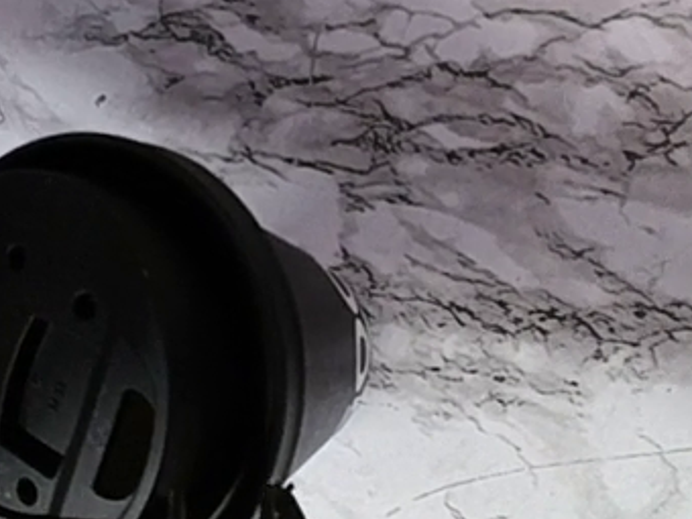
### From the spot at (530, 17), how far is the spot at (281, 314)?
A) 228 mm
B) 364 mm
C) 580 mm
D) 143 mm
D

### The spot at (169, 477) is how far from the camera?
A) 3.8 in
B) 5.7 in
A

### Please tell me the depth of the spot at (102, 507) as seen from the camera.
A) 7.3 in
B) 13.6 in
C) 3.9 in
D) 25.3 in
C

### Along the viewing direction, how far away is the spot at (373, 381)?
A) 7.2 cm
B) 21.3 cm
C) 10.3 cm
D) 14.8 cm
B

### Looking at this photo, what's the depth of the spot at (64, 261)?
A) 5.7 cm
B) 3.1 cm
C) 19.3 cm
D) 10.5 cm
D

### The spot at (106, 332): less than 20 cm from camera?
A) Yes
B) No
A

